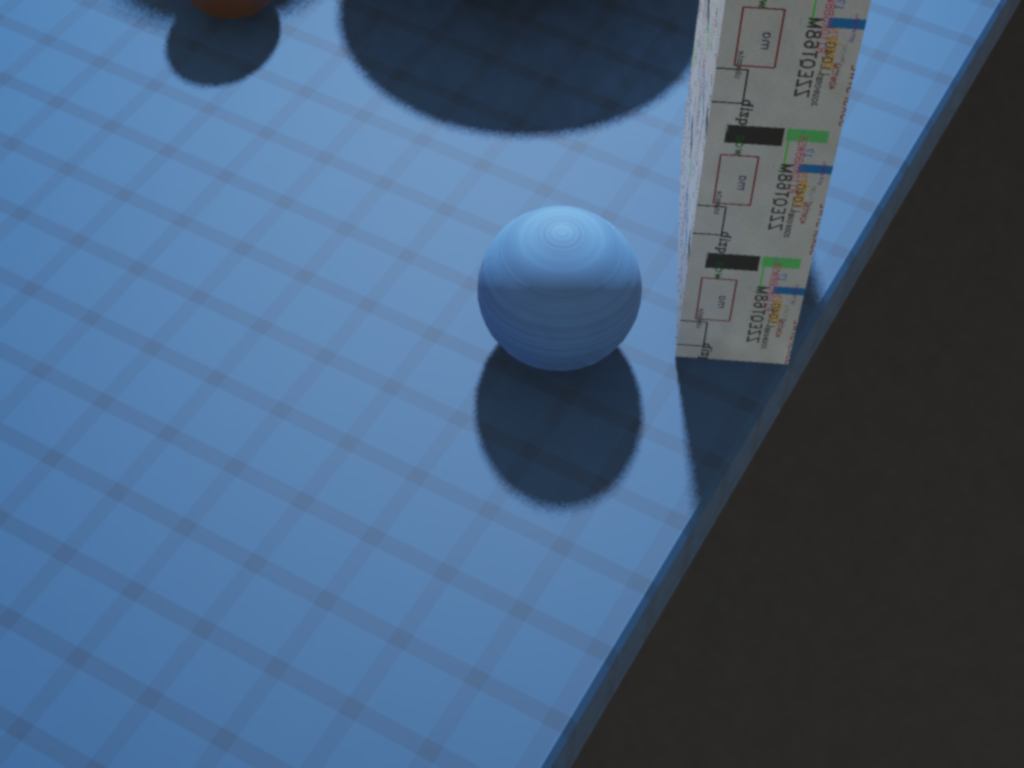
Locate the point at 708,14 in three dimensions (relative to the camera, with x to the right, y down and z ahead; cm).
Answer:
(5.9, -11.2, 50.0)

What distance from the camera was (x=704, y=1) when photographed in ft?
1.73

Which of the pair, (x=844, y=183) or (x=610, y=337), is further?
(x=844, y=183)

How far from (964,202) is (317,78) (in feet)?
3.37

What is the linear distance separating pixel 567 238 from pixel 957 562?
870 mm

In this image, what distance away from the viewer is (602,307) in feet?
1.67

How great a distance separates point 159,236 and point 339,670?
185mm

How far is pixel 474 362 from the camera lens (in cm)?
54.7

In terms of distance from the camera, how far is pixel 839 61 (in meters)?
0.44

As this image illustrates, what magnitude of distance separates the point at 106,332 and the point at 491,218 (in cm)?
13.9

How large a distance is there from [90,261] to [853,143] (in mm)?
280

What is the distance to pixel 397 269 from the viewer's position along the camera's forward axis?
0.57 meters

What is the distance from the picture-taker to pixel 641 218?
23.16 inches

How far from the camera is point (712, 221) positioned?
0.50 m

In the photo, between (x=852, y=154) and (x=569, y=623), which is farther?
(x=852, y=154)

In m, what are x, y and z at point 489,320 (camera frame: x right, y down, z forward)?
(-0.007, -0.020, 0.523)

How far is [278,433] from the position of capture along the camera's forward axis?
529mm

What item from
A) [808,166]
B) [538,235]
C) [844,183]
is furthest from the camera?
[844,183]

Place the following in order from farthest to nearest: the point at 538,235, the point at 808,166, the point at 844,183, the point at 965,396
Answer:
1. the point at 965,396
2. the point at 844,183
3. the point at 538,235
4. the point at 808,166

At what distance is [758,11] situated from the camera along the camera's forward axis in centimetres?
43.3

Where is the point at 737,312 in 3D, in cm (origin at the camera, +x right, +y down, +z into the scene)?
(7.2, -2.3, 52.9)

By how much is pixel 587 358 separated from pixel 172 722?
6.60 inches

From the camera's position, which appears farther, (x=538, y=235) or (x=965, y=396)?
(x=965, y=396)
